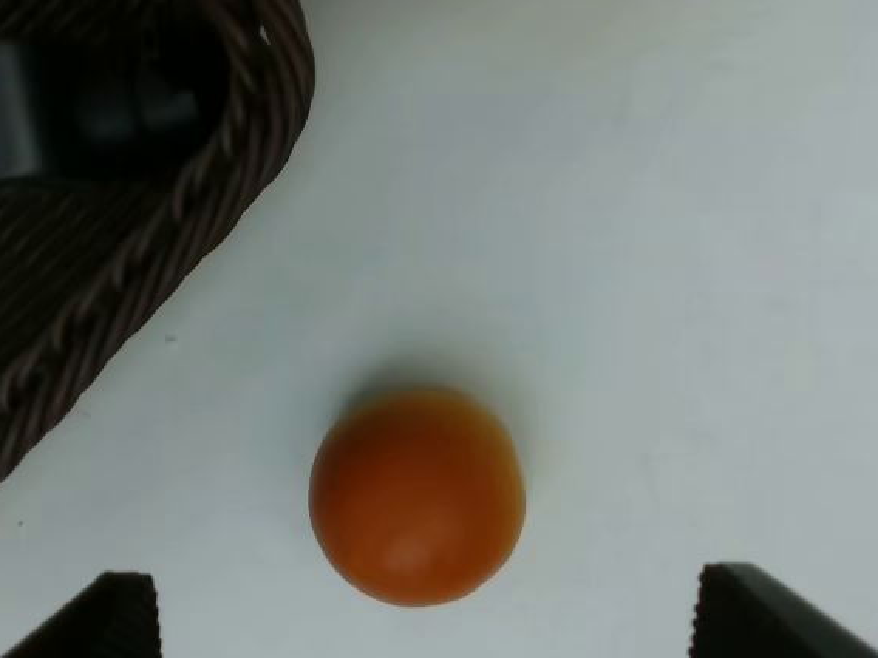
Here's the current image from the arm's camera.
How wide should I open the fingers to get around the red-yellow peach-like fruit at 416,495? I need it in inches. Just about 2.6 inches.
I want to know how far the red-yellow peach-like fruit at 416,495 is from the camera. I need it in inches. Its depth is about 10.6 inches.
